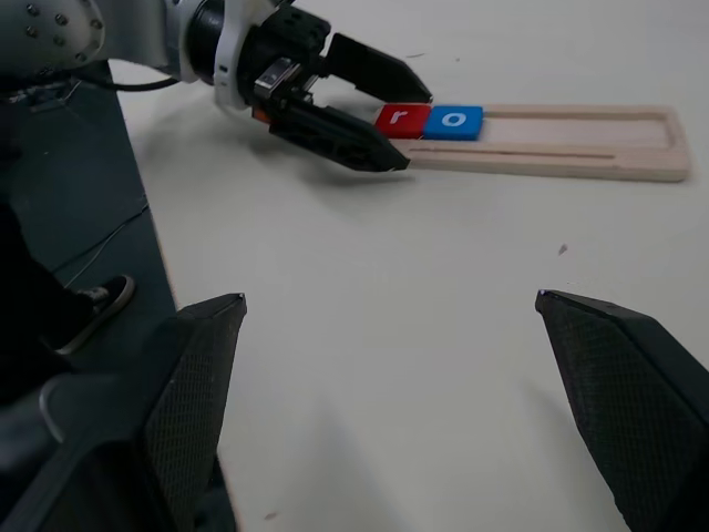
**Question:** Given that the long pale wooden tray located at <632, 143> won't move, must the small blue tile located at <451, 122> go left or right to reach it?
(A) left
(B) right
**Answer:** B

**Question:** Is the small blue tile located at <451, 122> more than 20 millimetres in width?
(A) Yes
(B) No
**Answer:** A

